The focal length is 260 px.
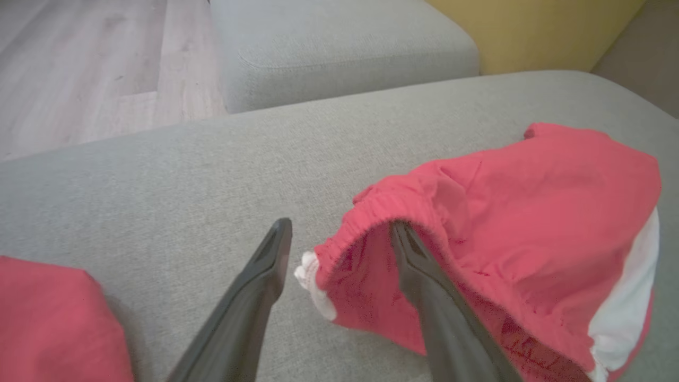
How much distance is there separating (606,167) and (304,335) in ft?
0.910

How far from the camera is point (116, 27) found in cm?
125.5

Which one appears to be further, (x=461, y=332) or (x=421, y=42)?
(x=421, y=42)

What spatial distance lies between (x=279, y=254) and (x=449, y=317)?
0.054 meters

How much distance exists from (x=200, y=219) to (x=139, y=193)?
6.8cm

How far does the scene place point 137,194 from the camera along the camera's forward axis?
0.714ft

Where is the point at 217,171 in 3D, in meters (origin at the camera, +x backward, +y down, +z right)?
(-0.237, -0.029, -0.112)

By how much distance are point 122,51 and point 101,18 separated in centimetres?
50.6

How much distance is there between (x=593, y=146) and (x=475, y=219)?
15.2 centimetres

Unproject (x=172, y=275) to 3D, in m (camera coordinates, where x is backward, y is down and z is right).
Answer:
(-0.175, 0.050, -0.114)

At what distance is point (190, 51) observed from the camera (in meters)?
1.145

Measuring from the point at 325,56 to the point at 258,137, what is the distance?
28.9cm

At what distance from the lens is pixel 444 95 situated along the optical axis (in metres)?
0.350

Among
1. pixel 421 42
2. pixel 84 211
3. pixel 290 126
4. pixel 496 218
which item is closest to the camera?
pixel 496 218

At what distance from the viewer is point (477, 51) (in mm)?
602

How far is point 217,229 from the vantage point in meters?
0.197

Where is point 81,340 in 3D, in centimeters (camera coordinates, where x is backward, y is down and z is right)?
(-12.1, 6.9, -12.8)

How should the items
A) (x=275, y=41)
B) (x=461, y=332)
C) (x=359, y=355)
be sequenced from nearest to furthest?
(x=461, y=332), (x=359, y=355), (x=275, y=41)

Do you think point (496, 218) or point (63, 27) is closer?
point (496, 218)

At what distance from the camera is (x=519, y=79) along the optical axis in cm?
41.7

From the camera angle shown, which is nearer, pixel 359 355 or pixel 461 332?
pixel 461 332

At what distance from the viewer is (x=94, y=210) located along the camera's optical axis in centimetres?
20.6

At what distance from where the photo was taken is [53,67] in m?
1.008
